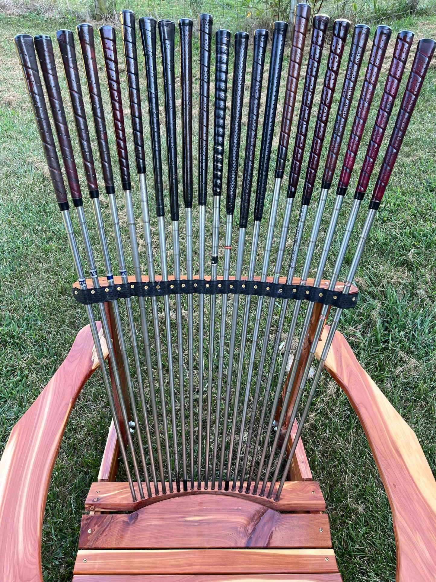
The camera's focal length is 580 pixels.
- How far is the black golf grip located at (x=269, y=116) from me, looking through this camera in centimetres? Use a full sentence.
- In camera coordinates, the black golf grip located at (x=269, y=116) has a depth of 85.2cm.
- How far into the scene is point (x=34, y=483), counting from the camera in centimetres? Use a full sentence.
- The depth of point (x=34, y=483) is 89.7cm.
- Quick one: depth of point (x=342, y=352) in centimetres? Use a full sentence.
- By my estimate, point (x=342, y=352) is 113.1cm from the camera.
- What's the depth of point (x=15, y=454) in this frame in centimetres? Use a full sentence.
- Point (x=15, y=454) is at a depth of 93.4cm.
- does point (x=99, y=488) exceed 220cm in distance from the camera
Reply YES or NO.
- NO.
